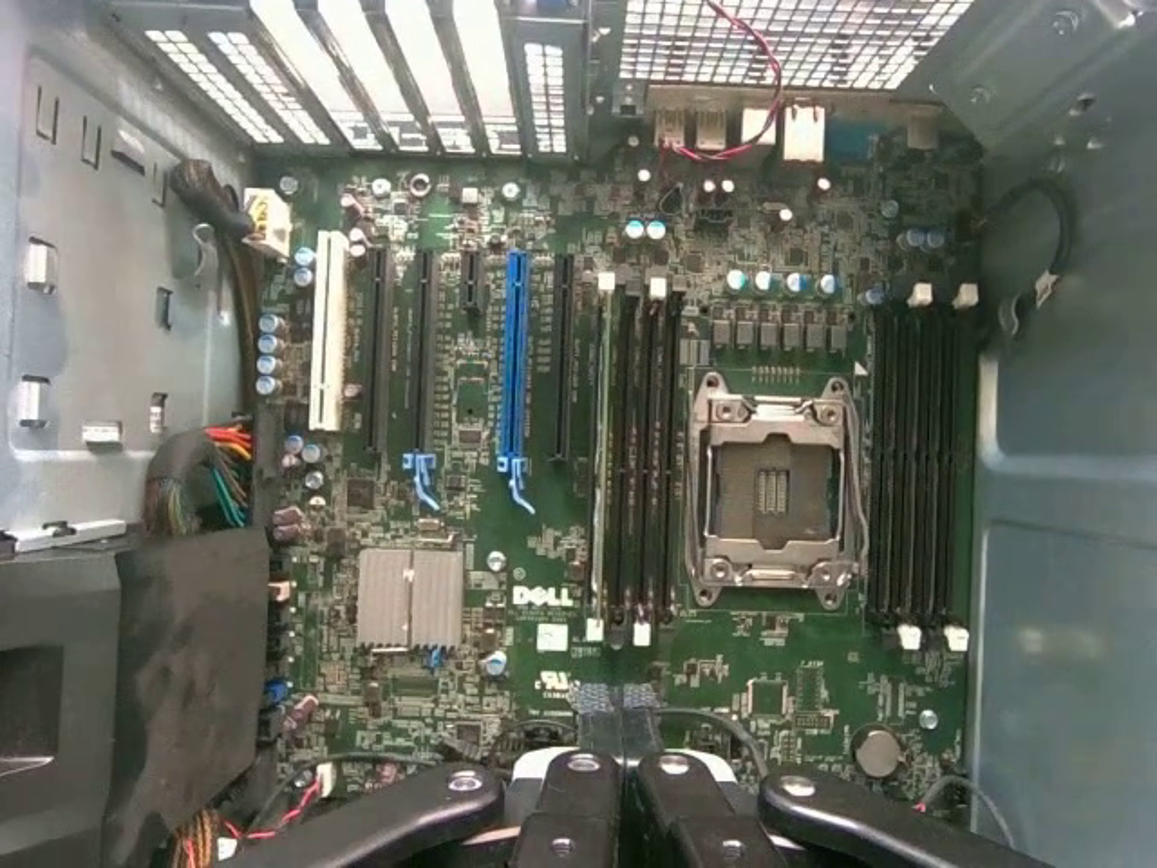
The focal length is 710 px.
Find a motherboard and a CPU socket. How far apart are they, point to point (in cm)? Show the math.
Motherboard: at (628, 420), depth ≈ 32.0 cm
CPU socket: at (765, 452), depth ≈ 32.0 cm
Offset in the image plane ≈ 6.3 cm
Depth offset = 32.0 - 32.0 = 0.0 cm
Total distance = sqrt(offset in the image plane^2 + depth offset^2) = sqrt(6.3^2 + 0.0^2) = 6.3 cm
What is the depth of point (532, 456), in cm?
32.2
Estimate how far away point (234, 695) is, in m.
0.270
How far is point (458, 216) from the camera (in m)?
0.325
